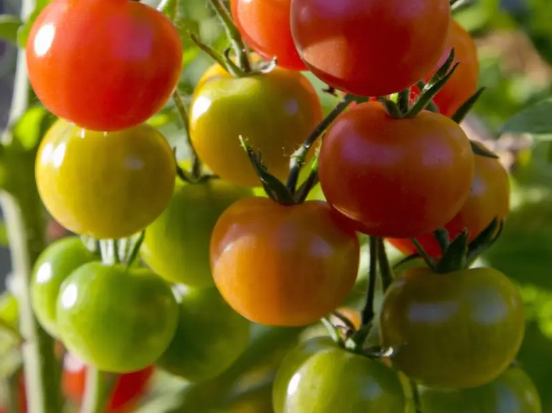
is the green tomato seen at <105, 179> over 60mm wide
Answer yes or no.
Answer:
no
